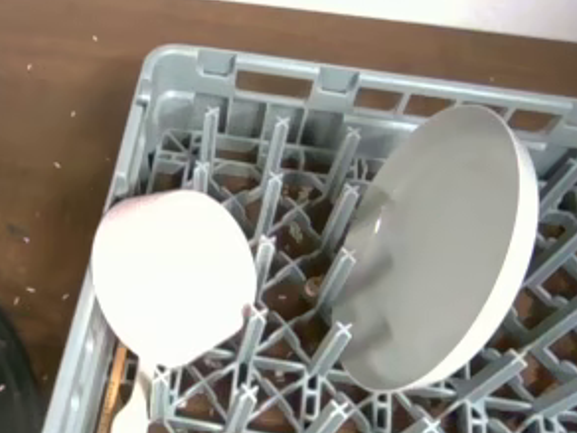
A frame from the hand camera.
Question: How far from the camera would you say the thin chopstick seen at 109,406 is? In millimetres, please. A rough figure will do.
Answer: 428

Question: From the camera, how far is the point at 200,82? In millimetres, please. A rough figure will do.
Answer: 537

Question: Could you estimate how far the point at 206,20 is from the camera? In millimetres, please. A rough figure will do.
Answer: 692

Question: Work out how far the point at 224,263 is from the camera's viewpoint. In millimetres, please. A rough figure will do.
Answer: 423

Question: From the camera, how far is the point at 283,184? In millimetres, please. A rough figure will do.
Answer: 578

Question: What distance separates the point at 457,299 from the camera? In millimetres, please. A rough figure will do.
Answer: 386

